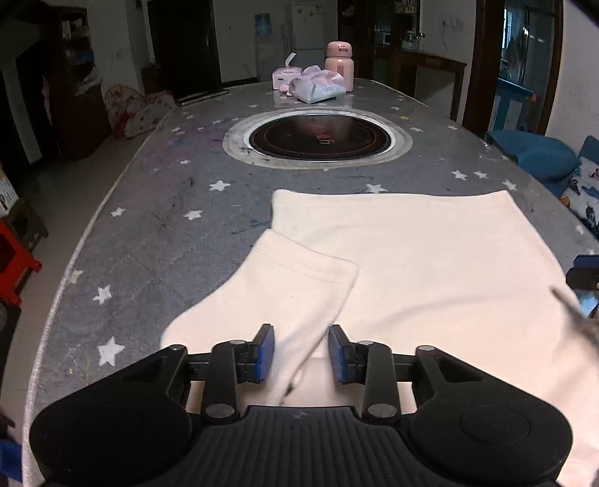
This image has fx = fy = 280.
Question: Which is further into the scene, point <116, 297> or point <426, 47>?
Answer: Point <426, 47>

Question: In terms of depth, which comes first from the camera: point <486, 99> or point <267, 191>?
Answer: Point <267, 191>

Question: Answer this for the image: point <322, 402> closer to the camera than point <410, 176>?
Answer: Yes

Question: how about point <296, 297>, is it farther than 9.9 centimeters from the camera
Answer: Yes

Question: How far are point <410, 176> and point <267, 191> from each other?
Answer: Approx. 17.9 centimeters

